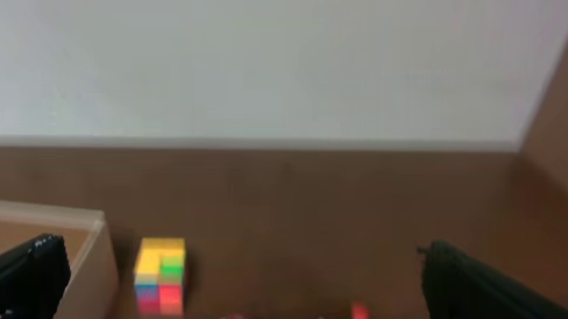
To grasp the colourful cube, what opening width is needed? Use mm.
Approx. 50 mm.
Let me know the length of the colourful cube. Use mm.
Approx. 78 mm.
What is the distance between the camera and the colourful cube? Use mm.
Approx. 404 mm.
